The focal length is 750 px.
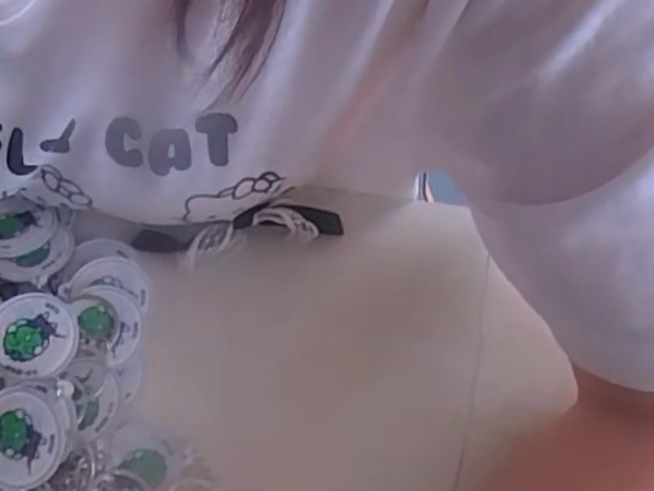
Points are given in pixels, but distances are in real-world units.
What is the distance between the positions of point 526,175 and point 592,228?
0.028 m

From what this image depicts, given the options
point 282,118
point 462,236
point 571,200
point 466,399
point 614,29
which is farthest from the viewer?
point 462,236

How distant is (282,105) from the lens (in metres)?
0.256

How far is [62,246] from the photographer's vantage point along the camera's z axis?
0.306 m

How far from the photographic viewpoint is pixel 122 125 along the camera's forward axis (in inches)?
9.99

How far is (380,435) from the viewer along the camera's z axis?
297 mm

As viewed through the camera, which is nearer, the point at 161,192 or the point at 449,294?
the point at 161,192

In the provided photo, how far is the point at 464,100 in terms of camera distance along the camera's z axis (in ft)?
0.784

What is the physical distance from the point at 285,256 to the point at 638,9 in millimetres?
177

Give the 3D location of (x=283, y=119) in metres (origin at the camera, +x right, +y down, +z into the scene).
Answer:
(-0.015, -0.044, 0.260)

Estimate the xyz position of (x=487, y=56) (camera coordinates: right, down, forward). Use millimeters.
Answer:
(47, -55, 222)

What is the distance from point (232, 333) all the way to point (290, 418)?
0.138 ft

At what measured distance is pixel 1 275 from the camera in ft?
0.978

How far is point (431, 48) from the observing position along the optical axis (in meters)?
0.234

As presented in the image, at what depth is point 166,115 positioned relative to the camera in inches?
9.84

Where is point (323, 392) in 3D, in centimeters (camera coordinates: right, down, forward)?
(-0.2, 6.0, 30.5)

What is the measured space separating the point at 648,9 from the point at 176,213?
6.87 inches

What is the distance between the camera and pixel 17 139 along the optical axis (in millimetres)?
254

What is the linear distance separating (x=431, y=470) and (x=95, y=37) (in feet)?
0.639

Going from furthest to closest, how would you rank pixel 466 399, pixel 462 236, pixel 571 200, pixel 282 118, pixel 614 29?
pixel 462 236 > pixel 466 399 > pixel 282 118 > pixel 571 200 > pixel 614 29

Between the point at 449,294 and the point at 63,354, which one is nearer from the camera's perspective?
the point at 63,354

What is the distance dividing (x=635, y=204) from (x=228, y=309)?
16.7 cm

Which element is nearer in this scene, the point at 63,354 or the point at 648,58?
the point at 648,58
